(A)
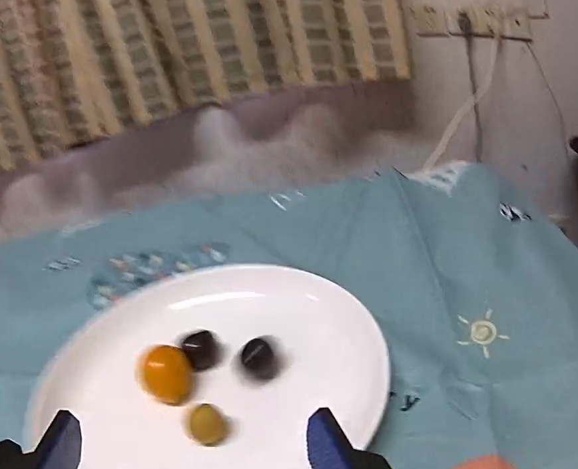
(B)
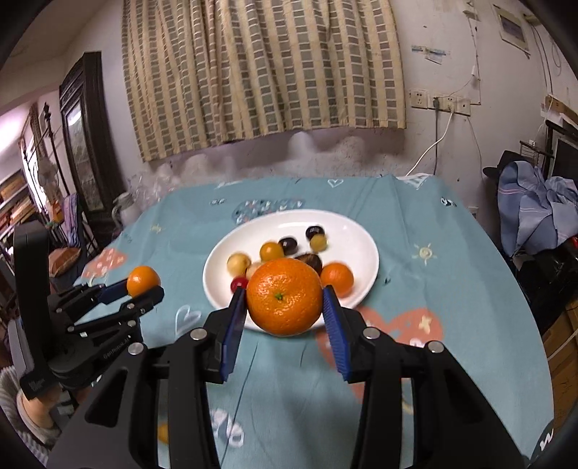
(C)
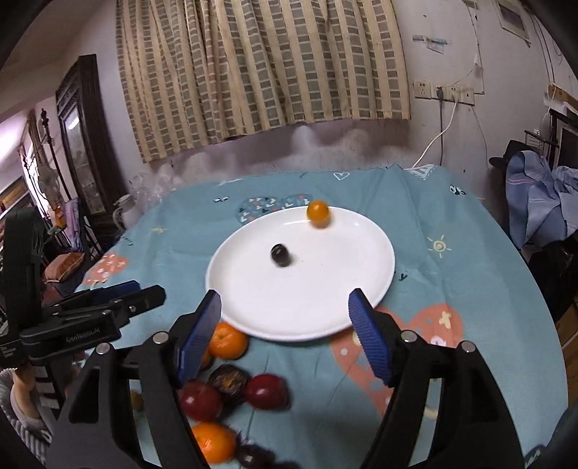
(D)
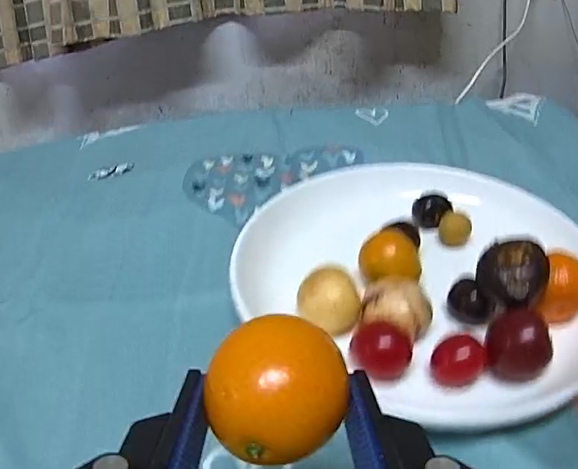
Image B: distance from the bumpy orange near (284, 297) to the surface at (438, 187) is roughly 52.5 cm
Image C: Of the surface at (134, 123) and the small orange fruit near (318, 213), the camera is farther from the surface at (134, 123).
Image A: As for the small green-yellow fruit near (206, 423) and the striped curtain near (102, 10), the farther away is the striped curtain.
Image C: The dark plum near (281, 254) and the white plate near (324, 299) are 9.1 cm apart.
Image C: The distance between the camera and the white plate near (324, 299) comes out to 26.5 cm.
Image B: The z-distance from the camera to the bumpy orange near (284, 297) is 10.8 cm.
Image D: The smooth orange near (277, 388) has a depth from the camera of 9.9 cm.
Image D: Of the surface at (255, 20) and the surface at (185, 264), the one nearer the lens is the surface at (185, 264).
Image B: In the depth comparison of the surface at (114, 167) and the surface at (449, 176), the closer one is the surface at (449, 176).
